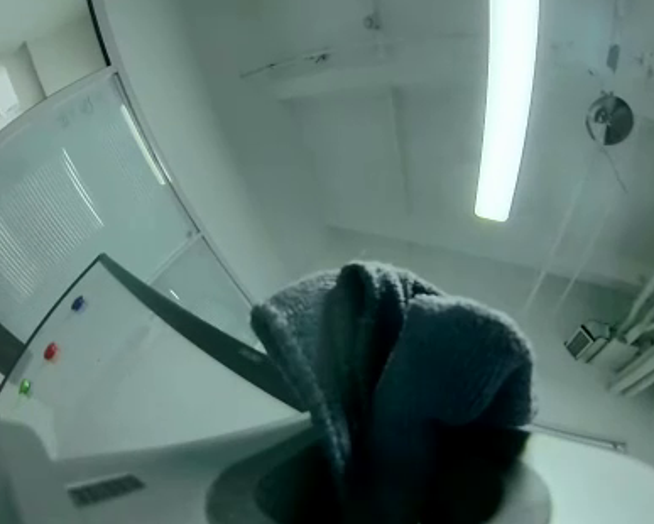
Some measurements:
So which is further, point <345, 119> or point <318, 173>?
I think point <318, 173>.
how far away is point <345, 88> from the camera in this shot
Approximately 1.89 m.
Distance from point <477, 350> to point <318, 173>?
My estimate is 2.88 m.
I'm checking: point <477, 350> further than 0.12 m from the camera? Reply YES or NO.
NO
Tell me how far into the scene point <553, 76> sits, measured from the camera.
Around 1.01 m.
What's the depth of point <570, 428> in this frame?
Close to 1.20 m.
